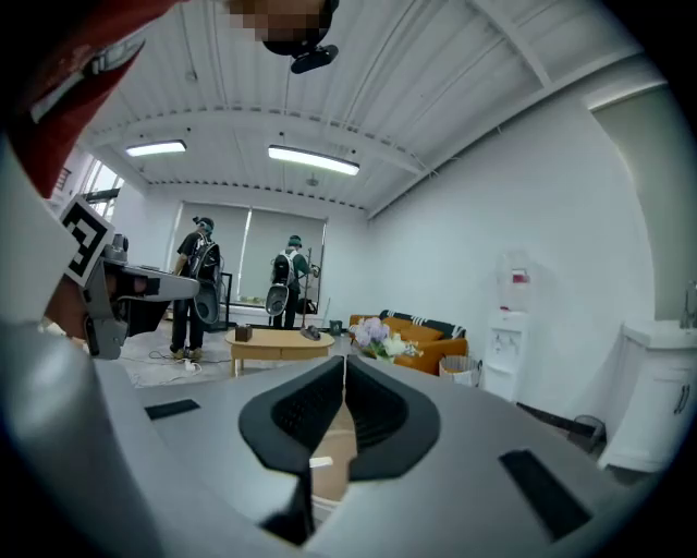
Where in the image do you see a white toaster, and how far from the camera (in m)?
no white toaster visible
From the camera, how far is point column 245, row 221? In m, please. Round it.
about 3.3 m
